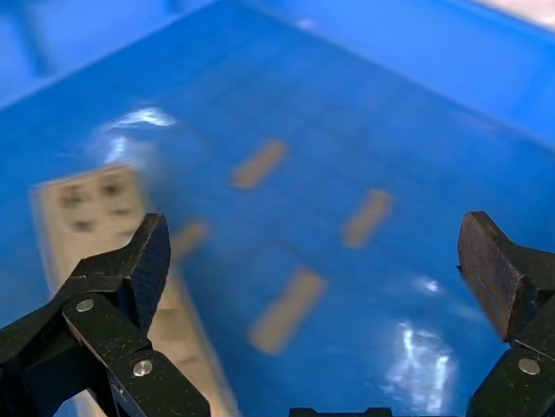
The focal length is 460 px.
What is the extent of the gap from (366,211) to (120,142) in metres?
0.158

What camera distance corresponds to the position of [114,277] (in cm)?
11.9

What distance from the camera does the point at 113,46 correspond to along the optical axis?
0.342 m

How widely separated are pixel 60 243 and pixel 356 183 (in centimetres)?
16.6

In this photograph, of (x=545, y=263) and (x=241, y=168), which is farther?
(x=241, y=168)

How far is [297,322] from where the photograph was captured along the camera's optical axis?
220 mm

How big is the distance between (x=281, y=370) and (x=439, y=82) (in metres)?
0.246

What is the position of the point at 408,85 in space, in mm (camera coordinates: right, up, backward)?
(100, 94, -346)

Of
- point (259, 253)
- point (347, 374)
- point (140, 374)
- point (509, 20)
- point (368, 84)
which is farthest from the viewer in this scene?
point (368, 84)

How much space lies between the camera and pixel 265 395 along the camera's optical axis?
198 millimetres

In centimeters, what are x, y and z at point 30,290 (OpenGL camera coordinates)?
(-11.8, -3.9, -21.9)

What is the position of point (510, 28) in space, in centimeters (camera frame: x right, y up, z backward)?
(15.2, 11.7, -29.2)

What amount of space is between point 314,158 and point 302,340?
0.121m

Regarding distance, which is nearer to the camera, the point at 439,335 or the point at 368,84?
the point at 439,335

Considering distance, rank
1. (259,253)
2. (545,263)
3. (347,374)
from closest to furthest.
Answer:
1. (545,263)
2. (347,374)
3. (259,253)

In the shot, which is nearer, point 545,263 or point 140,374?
point 140,374

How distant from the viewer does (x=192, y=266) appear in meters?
0.235

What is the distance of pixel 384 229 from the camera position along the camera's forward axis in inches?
10.16

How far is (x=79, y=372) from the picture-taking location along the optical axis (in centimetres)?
10.6

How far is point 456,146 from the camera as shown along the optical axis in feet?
1.006

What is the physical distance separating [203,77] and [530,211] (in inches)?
9.34

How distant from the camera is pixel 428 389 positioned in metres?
0.205

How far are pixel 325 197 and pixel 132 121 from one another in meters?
0.136
